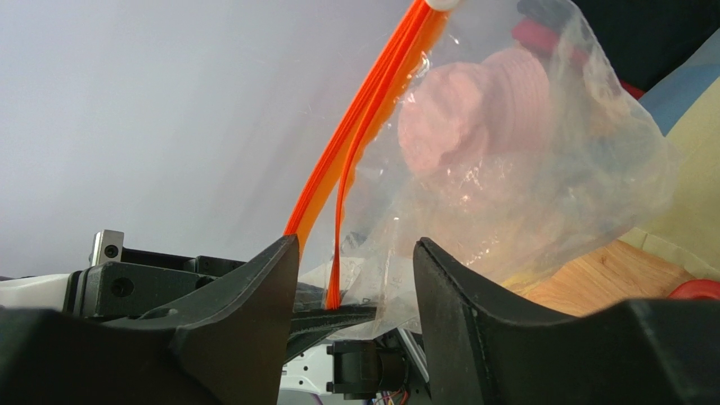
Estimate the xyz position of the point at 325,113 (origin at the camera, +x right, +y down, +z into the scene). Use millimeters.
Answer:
(-51, -153, 636)

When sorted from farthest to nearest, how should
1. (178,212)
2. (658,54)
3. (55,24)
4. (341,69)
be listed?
(178,212) → (341,69) → (55,24) → (658,54)

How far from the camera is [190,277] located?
0.536 feet

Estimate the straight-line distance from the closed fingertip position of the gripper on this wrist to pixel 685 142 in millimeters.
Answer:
298

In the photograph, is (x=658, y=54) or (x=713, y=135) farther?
(x=658, y=54)

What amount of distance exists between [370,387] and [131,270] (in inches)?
16.84

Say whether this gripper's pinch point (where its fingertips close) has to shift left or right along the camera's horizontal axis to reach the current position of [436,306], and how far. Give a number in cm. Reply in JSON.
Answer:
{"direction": "right", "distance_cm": 2.4}

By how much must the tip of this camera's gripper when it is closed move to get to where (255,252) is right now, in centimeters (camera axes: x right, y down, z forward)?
(-21.0, 9.2, 61.7)

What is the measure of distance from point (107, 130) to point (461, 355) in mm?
622

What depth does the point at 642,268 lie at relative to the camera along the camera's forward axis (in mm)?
389

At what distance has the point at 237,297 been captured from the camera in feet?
0.276

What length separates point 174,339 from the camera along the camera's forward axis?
51 mm

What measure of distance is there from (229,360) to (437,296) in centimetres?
5.9

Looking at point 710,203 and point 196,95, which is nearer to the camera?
point 710,203

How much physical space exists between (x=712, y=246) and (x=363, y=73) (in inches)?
19.59

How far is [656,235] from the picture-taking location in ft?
1.074

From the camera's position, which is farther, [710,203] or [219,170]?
[219,170]

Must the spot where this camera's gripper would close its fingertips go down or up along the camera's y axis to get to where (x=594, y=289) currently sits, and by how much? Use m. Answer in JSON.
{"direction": "down", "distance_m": 0.086}

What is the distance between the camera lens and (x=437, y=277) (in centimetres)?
10.4

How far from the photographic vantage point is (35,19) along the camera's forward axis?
1.471ft

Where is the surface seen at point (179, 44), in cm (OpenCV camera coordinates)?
(-24.9, -22.3, 50.9)

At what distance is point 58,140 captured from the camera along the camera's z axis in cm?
52.6

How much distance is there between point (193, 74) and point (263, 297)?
0.533 metres

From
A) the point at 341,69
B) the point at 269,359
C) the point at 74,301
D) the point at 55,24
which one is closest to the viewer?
the point at 269,359

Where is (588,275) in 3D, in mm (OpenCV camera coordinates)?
(277, 89, 428)

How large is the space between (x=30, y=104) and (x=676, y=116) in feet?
2.417

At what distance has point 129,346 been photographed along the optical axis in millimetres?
46
